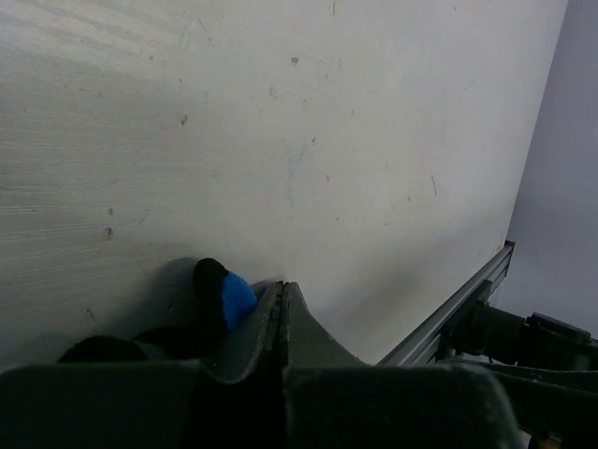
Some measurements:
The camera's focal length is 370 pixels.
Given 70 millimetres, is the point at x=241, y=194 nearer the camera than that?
no
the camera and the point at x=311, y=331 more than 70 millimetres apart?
yes
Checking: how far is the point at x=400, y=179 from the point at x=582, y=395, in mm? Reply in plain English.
About 136 millimetres, straight-line.
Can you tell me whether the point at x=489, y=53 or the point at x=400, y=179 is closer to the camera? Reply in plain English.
The point at x=400, y=179, by the look of it.
